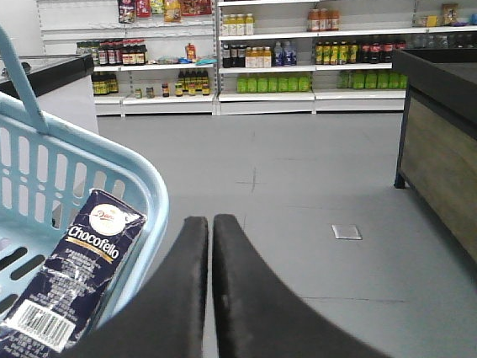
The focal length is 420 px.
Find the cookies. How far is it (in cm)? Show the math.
Position in the image: (66, 286)
Edges: (38, 271), (97, 313)
Size in the image = √((97 - 38)² + (313 - 271)²) = 72 px
True size ≈ 4.1 cm
Depth = focal length · true size / size in the image = 420 · 4.1 / 72 = 23.9 cm
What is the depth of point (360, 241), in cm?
181.6
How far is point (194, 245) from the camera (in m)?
0.10
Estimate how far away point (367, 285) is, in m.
1.54
